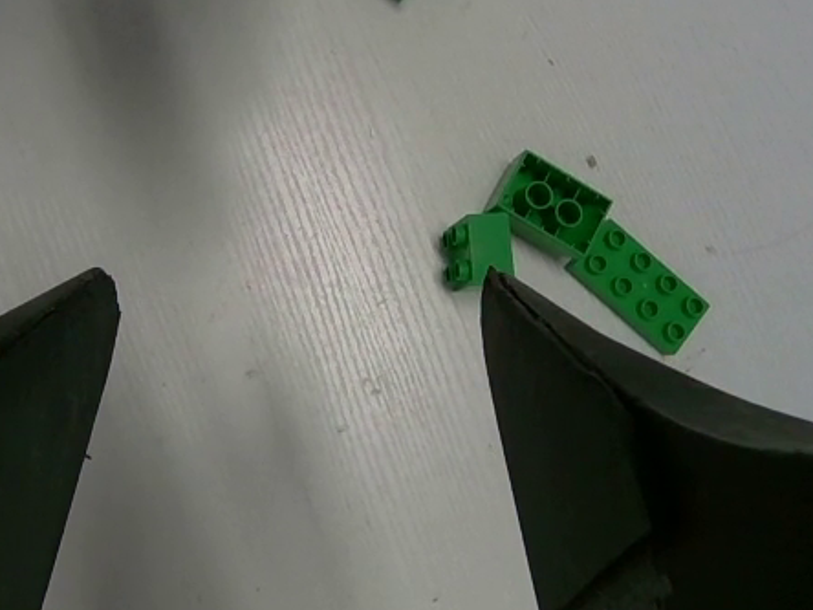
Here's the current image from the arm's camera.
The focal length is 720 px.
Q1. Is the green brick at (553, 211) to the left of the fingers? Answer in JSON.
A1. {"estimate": false}

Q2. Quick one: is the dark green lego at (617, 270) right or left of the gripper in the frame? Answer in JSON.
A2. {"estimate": "right"}

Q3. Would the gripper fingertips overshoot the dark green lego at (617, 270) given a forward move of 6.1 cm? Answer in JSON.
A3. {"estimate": false}

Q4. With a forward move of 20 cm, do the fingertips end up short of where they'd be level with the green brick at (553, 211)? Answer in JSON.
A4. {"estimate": false}

